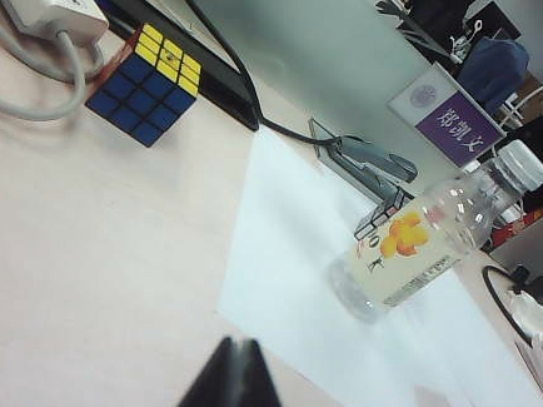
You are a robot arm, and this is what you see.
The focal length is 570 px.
how much do we shift the wrist sideways to center the fingers on the bottle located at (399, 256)
Roughly is fine. Reply in plain English.
Answer: Estimate: 96 millimetres to the right.
Are the gripper fingertips closer than 150 millimetres to the white power strip?
Answer: no
Robot, how far forward along the tool axis is the bottle from your fingertips? Roughly is fine. Reply in plain English.
Answer: Still 304 millimetres.
